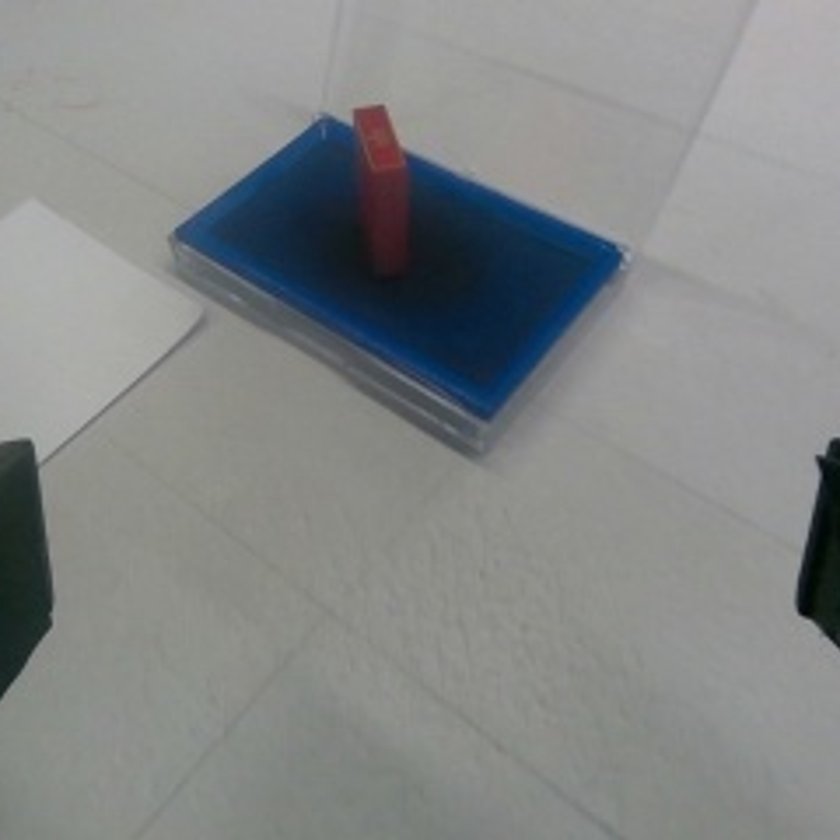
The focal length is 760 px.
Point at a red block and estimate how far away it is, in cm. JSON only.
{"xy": [383, 159], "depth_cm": 23.5}
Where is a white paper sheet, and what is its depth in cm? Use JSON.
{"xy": [1, 348], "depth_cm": 26.3}
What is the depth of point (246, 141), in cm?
32.3
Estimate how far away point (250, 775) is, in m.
0.182
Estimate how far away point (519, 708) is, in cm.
18.8
